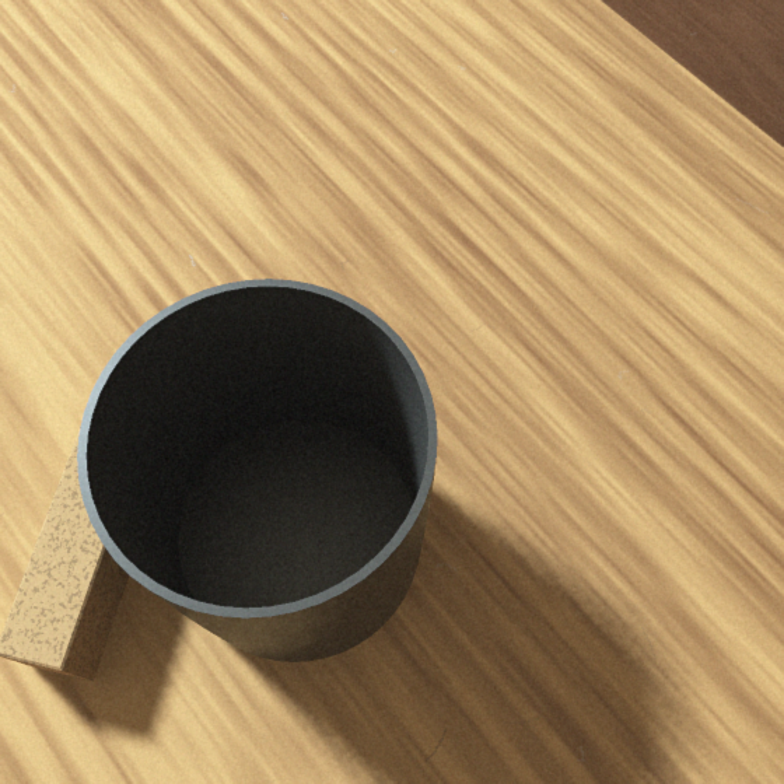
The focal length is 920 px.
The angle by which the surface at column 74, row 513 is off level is 0°.
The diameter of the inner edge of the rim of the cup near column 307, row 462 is 9 centimeters.
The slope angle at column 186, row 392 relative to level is 89°.
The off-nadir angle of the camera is 23°.
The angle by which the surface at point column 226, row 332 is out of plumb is 1°.
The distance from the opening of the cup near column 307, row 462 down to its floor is 10 centimeters.
